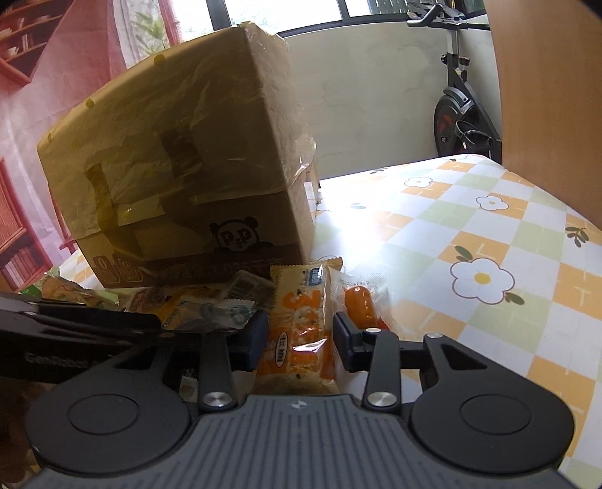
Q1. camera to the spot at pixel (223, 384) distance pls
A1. 61 mm

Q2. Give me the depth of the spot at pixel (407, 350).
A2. 82 mm

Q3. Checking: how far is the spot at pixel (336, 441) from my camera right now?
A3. 43 mm

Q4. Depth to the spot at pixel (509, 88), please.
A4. 311 mm

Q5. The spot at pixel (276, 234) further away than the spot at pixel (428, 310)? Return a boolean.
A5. true

